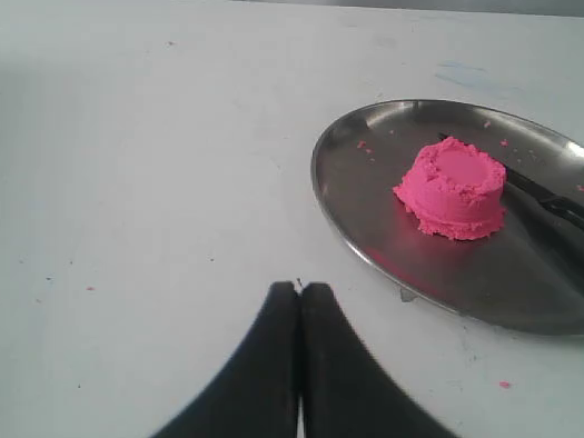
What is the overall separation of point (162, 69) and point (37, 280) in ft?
0.915

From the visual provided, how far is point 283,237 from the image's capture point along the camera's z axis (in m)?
0.356

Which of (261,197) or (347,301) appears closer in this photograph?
(347,301)

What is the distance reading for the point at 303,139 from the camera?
1.476 ft

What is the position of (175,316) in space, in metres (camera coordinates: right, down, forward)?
(-0.062, 0.052, 0.298)

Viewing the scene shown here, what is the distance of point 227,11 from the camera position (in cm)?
66.9

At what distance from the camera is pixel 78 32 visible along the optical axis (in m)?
0.561

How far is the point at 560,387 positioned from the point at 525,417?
32 millimetres

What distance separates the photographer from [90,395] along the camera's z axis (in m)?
0.259

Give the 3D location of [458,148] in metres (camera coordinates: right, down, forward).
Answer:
(0.120, -0.051, 0.390)

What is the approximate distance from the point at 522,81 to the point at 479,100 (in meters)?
0.089

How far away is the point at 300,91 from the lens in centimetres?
51.8

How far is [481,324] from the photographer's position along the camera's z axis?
0.314 meters

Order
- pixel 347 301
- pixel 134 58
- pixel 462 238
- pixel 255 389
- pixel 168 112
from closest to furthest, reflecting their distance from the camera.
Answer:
pixel 255 389, pixel 347 301, pixel 462 238, pixel 168 112, pixel 134 58

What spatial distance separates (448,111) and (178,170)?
0.247 m

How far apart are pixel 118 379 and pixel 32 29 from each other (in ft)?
1.430

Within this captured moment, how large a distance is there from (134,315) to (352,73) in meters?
0.367

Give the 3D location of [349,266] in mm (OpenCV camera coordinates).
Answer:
(36, 29, 343)

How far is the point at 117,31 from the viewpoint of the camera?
1.889 feet

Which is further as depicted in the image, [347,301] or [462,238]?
[462,238]

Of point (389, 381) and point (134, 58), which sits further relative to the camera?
point (134, 58)

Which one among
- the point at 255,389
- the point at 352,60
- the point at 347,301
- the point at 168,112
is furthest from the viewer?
the point at 352,60

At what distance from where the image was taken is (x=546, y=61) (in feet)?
2.153
